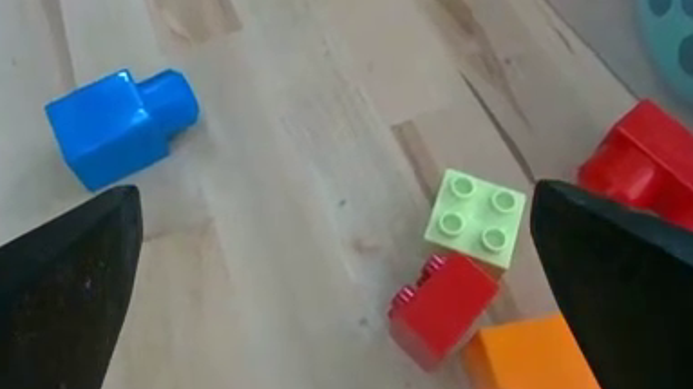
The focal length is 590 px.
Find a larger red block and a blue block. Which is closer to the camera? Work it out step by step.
Larger red block: at (679, 181), depth ≈ 21.3 cm
Blue block: at (120, 123), depth ≈ 23.8 cm
Depths: 21.3 < 23.8
Closer: larger red block
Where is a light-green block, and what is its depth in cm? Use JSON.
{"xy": [480, 214], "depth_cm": 22.1}
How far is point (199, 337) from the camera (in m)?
0.222
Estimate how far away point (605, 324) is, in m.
0.087
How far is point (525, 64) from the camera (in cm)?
28.0
